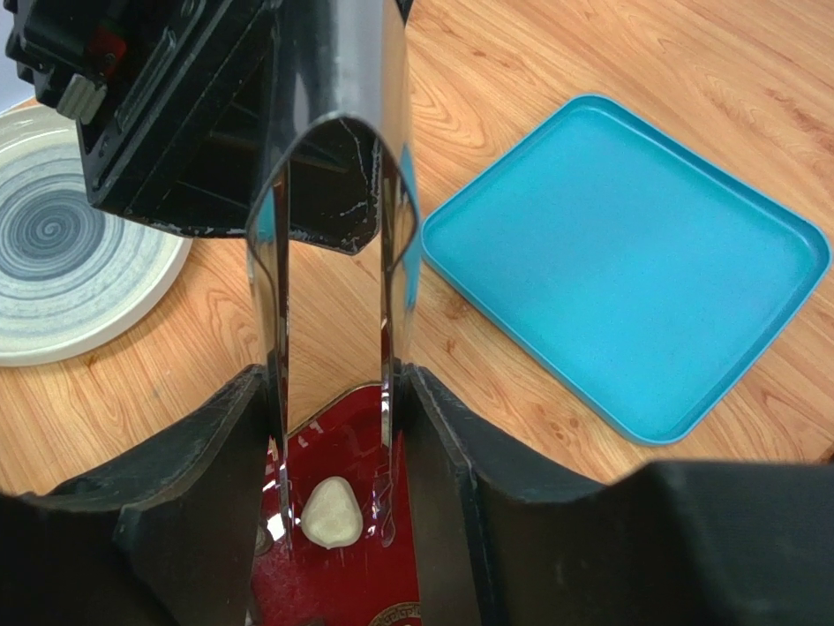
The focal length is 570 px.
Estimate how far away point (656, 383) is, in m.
0.312
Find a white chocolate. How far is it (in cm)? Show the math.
Location: (331, 513)
Edges: (325, 479), (335, 547)
Size in pixels = √((335 − 325)² + (547 − 479)²) = 69 px
True size ≈ 3.2 cm
Distance = focal length × true size / size in pixels = 570 × 3.2 / 69 = 26.4 cm
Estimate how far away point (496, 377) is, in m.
0.320
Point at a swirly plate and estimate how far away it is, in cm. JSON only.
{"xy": [21, 275], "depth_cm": 34.3}
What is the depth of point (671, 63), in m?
0.419
